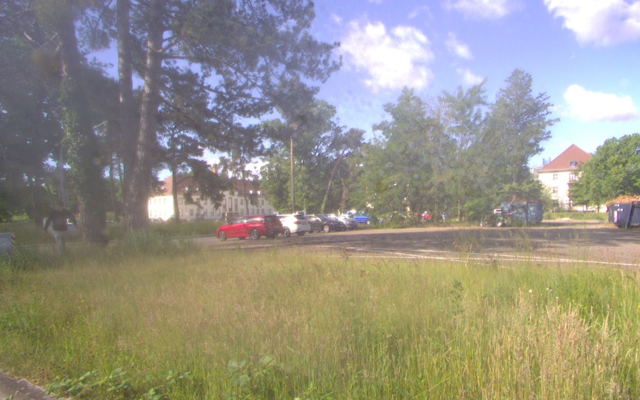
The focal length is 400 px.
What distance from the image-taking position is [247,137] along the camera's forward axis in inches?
716

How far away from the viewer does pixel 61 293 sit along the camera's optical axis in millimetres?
6706

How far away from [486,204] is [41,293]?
87.9ft

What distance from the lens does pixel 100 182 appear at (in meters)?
14.1

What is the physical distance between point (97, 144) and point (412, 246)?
11154 mm

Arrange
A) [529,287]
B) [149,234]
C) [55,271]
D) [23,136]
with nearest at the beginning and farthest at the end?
[529,287], [55,271], [149,234], [23,136]

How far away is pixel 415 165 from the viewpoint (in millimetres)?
32669

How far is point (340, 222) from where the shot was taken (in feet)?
101

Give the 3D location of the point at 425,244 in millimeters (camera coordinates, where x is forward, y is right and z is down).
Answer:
(14676, 3913, 1569)

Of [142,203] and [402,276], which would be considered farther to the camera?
[142,203]

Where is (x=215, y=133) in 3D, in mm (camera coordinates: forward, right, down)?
(17631, -4370, -2696)

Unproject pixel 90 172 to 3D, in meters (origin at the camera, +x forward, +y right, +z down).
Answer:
(13.81, -7.46, -0.84)

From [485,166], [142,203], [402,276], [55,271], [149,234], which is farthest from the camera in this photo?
[485,166]

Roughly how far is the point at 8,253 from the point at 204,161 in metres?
34.7

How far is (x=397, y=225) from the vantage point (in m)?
30.0

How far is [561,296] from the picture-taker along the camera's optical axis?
14.5 ft

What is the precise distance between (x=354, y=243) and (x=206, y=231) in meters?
23.0

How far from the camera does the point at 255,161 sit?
1879 centimetres

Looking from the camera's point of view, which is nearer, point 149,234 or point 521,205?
point 149,234

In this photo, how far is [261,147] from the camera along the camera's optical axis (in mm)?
19075

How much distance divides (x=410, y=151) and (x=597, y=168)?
4992 cm

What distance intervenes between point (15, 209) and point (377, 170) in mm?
33782

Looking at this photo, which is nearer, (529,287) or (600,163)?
(529,287)
